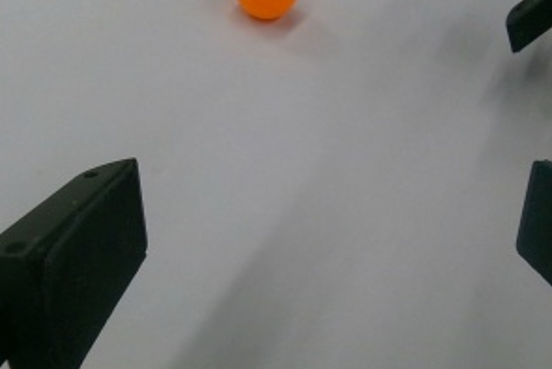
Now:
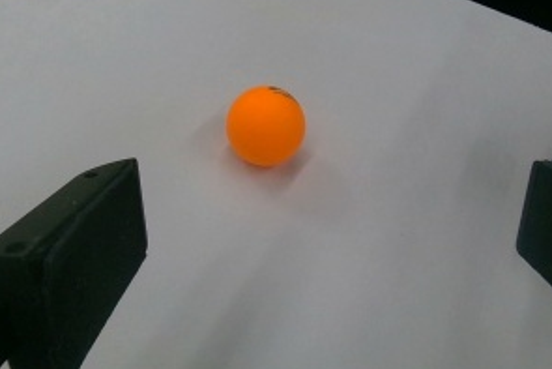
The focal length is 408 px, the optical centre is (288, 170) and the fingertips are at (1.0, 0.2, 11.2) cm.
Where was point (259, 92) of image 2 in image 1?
out of view
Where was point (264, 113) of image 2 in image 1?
out of view
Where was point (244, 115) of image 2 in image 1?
out of view
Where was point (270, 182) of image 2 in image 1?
[272, 33]
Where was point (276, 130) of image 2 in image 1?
out of view
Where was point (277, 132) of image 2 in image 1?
out of view
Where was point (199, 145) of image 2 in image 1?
[211, 6]
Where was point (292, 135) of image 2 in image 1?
out of view
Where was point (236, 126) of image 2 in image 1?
out of view
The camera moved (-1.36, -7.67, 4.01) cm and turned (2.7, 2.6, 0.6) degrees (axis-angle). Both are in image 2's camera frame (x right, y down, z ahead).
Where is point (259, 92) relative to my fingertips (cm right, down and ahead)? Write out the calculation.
In image 1: out of view, so can't triangulate
Depth ≈ 19.7 cm
Right of the camera = (x - centre x) * depth / focal length = (259 - 288) * 19.7 / 408 = -1.4 cm
Down from the camera = (y - centre y) * depth / focal length = (92 - 170) * 19.7 / 408 = -3.8 cm
Offset = (right, down, depth) - fingertips = (-1.4, -3.8, 19.7) - (1.0, 0.2, 11.2) = (-2.4, -4.0, 8.5) cm
Is that point where the fingertips would close? no
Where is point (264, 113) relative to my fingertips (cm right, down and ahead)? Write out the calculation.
In image 1: out of view, so can't triangulate
Depth ≈ 19.3 cm
Right of the camera = (x - centre x) * depth / focal length = (264 - 288) * 19.3 / 408 = -1.1 cm
Down from the camera = (y - centre y) * depth / focal length = (113 - 170) * 19.3 / 408 = -2.7 cm
Offset = (right, down, depth) - fingertips = (-1.1, -2.7, 19.3) - (1.0, 0.2, 11.2) = (-2.1, -2.9, 8.1) cm
Is that point where the fingertips would close? no
